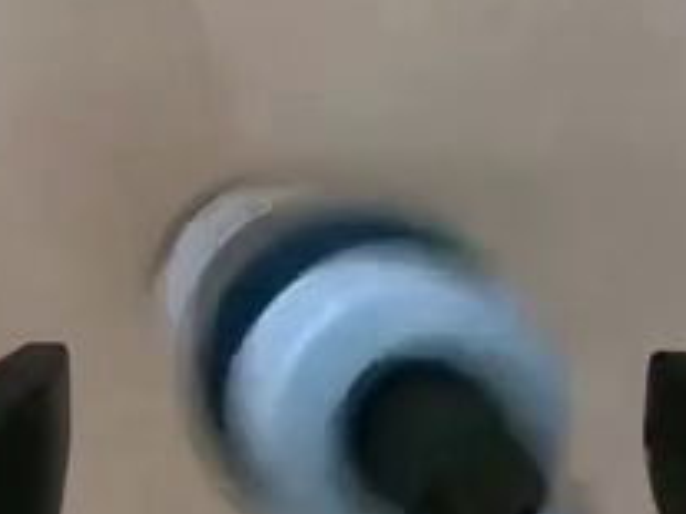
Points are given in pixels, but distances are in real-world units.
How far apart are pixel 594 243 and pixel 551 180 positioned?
1.4 centimetres

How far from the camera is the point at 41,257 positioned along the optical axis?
17.3 centimetres

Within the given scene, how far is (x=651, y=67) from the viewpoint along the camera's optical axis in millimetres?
190

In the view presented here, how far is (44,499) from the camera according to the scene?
0.314ft

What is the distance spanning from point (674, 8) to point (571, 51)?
0.79 inches

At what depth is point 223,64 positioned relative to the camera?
17.5cm

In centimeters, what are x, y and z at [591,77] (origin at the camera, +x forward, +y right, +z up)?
(18.8, 4.3, 3.1)

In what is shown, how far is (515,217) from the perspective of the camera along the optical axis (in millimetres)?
189

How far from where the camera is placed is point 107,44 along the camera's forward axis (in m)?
0.171

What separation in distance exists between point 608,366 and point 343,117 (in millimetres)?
65

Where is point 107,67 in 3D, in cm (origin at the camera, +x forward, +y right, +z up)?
(17.1, -3.8, 3.1)

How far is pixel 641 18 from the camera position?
0.189 meters

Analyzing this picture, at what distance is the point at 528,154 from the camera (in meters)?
0.188

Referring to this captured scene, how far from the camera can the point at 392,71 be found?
0.595ft

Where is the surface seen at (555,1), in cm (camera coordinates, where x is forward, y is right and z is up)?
(18.5, 3.6, 4.4)
